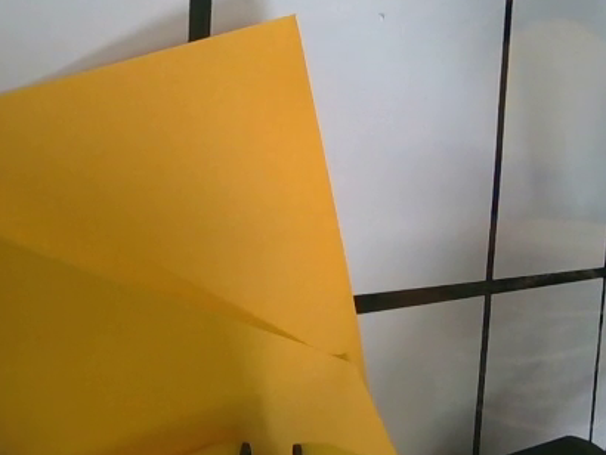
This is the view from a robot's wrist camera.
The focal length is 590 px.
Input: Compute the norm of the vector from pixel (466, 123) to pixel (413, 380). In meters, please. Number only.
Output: 0.063
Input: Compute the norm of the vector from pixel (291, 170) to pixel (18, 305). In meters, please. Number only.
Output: 0.048
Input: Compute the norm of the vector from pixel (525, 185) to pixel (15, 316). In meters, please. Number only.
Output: 0.148
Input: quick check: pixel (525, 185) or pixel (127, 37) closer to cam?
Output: pixel (127, 37)
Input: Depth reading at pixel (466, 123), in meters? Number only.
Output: 0.146
